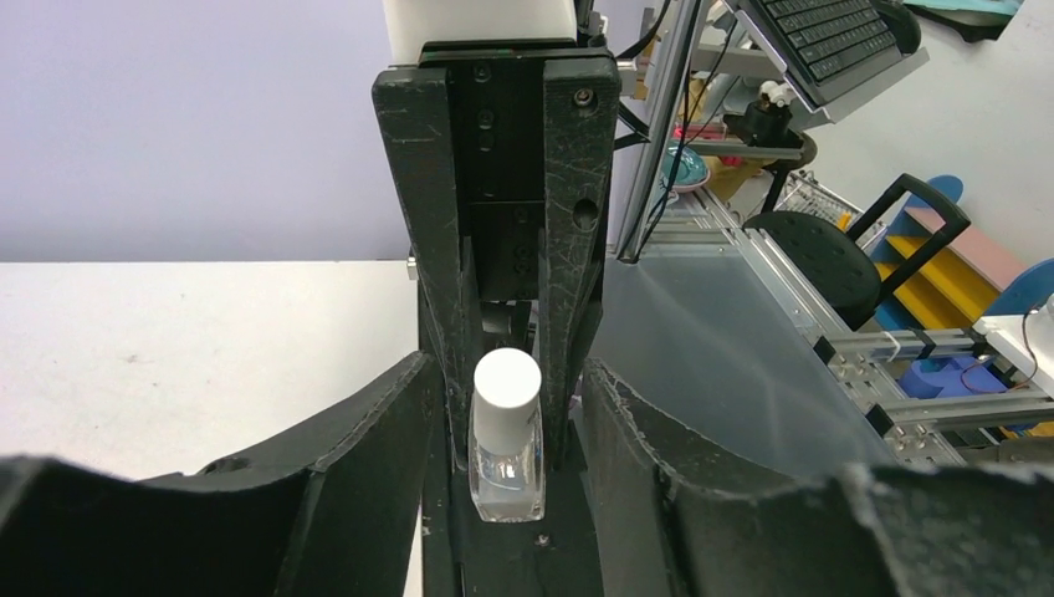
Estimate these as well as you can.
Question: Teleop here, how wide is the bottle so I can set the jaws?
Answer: 1.9 cm

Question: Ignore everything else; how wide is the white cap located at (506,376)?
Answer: 1.5 cm

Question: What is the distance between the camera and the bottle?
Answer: 14.5 cm

